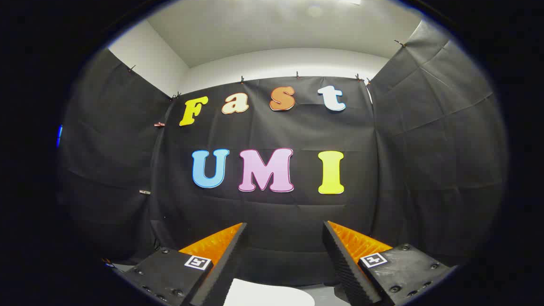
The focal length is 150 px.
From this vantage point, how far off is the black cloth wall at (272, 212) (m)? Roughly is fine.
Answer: ~0.81 meters
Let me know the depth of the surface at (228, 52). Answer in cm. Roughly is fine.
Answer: ~206 centimeters
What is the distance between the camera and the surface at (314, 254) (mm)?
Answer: ~684 millimeters
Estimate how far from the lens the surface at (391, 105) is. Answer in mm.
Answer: ~736 millimeters
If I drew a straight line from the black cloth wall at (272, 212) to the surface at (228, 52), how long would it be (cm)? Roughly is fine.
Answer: ~283 centimeters
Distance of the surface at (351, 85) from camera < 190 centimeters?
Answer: yes
